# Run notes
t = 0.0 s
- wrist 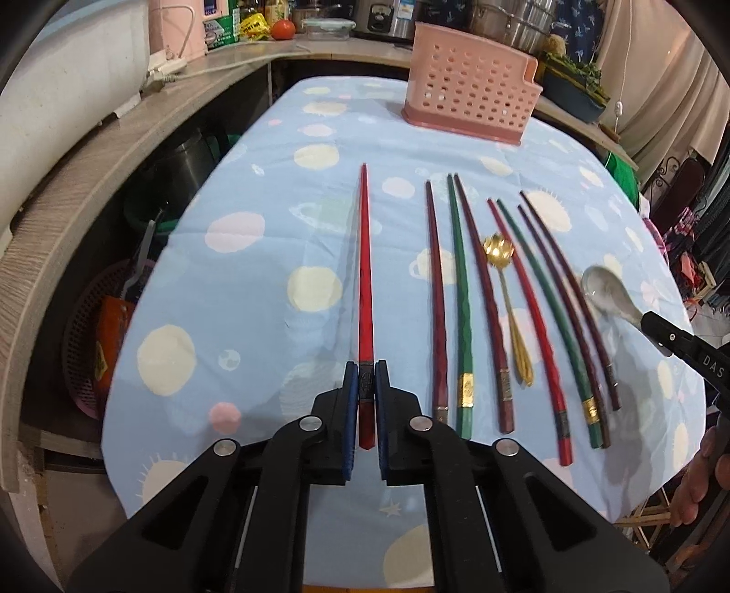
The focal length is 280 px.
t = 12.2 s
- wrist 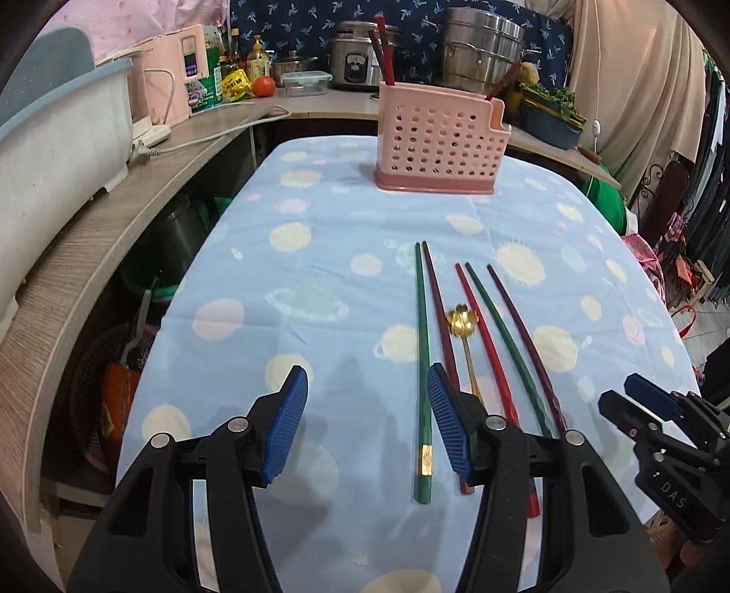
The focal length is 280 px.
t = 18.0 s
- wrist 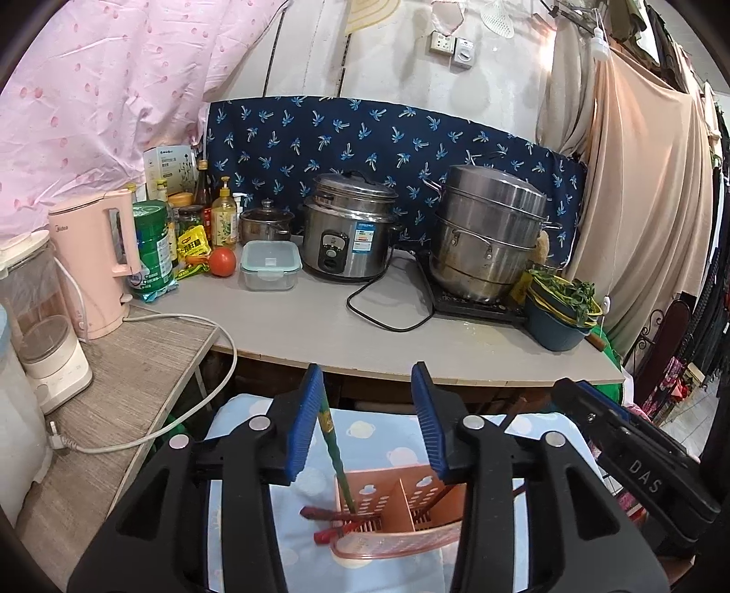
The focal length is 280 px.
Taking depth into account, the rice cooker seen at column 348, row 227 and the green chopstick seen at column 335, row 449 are 553 mm apart.
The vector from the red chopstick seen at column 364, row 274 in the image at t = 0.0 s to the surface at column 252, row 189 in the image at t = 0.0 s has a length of 135 mm.
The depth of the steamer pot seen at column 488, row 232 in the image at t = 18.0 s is 583 mm.
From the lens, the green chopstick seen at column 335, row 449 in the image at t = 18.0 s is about 178 mm away.
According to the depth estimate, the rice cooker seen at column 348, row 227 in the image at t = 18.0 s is 659 mm from the camera.
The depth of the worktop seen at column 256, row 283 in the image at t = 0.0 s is 173 mm.
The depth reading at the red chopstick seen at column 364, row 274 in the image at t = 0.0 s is 173 mm.
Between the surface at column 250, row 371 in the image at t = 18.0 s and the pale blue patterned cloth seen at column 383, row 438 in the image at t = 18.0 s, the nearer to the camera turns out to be the pale blue patterned cloth seen at column 383, row 438 in the image at t = 18.0 s.
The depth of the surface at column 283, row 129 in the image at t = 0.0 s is 281 mm.
